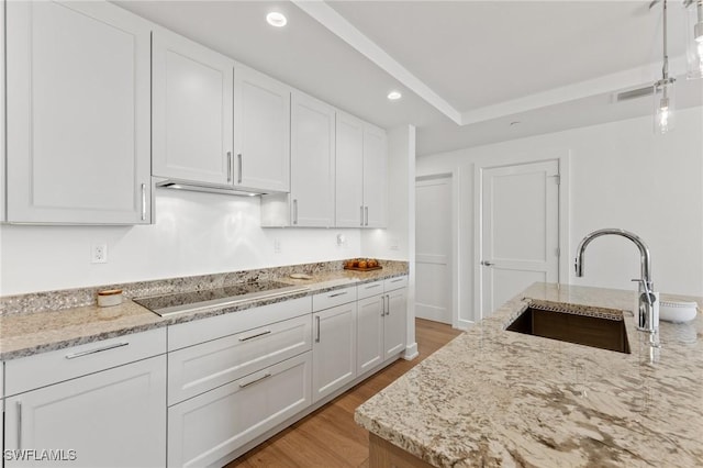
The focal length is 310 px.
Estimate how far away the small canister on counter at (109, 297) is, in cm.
163.1
